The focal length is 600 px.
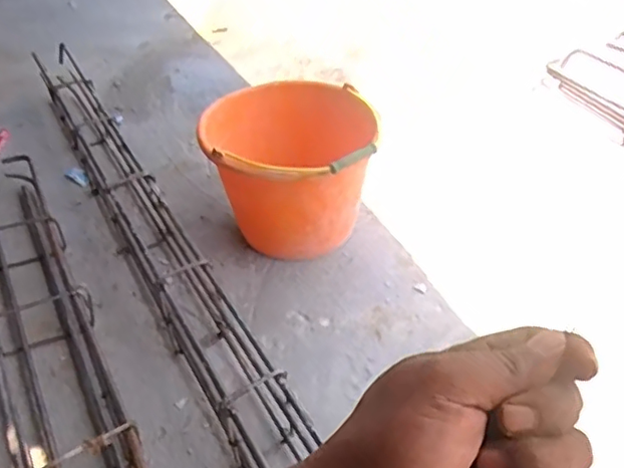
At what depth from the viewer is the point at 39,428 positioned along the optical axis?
32.48 inches

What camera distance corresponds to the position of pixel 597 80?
55.42 inches

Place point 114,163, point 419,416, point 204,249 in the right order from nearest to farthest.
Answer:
point 419,416, point 204,249, point 114,163

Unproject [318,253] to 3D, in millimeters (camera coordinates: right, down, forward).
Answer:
(11, 34, 1042)

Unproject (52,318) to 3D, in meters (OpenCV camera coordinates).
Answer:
(-0.401, 0.131, 0.936)

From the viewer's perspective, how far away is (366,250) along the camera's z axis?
106.4cm

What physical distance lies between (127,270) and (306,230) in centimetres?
31.6

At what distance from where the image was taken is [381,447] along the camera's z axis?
0.211 meters

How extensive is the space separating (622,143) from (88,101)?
1.184m

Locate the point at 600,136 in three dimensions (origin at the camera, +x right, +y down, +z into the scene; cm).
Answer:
(66.0, -22.4, 138.4)

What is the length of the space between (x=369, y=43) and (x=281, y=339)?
1.039 m

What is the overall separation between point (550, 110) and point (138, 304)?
43.91 inches

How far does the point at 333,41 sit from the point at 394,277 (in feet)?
3.023

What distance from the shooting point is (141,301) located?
0.994 metres

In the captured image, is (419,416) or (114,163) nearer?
(419,416)

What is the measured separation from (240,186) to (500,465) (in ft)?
2.532

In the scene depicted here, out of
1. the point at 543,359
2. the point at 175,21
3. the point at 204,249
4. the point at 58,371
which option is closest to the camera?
the point at 543,359

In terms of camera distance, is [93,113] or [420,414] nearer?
[420,414]

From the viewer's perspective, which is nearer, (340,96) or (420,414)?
(420,414)

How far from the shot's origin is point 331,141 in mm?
1153

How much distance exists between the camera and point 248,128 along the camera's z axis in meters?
1.067

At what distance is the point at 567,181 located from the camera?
57.45 inches

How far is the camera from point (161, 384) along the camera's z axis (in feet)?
2.874
